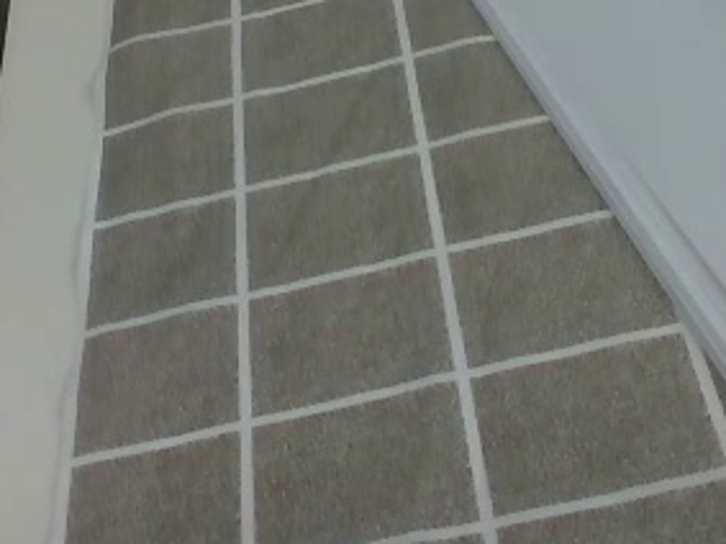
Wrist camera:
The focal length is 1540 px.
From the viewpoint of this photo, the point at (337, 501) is 12.7 in away.
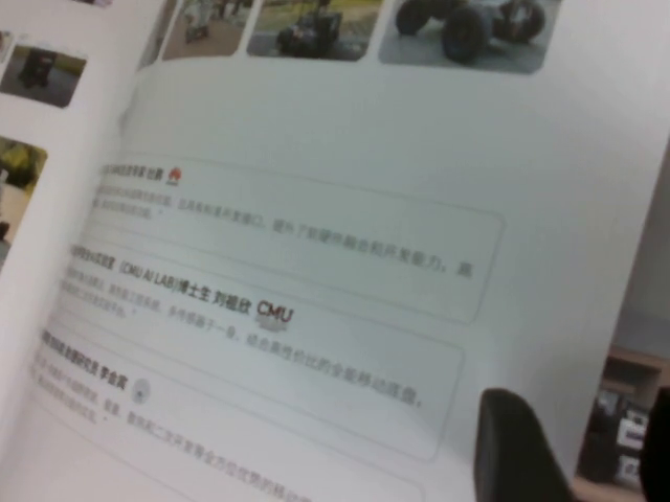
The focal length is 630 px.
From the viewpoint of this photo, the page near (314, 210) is 6.2 in away.
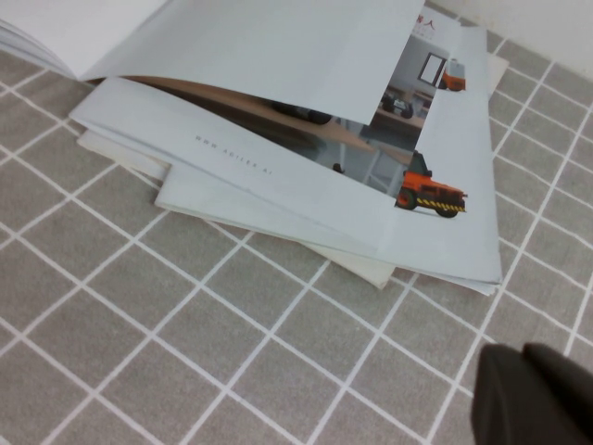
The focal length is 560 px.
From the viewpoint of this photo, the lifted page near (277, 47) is 15.0 in away.
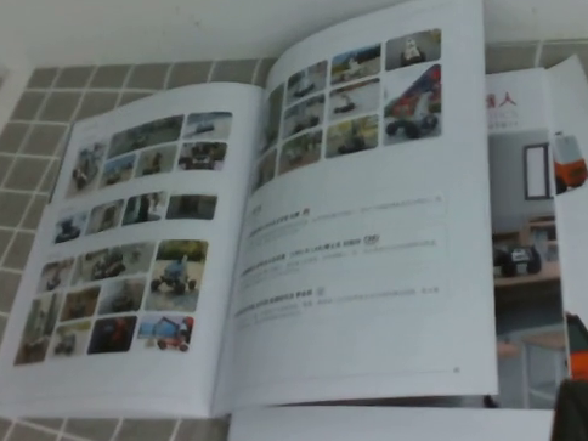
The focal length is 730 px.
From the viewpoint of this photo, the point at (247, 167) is 22.6 in away.
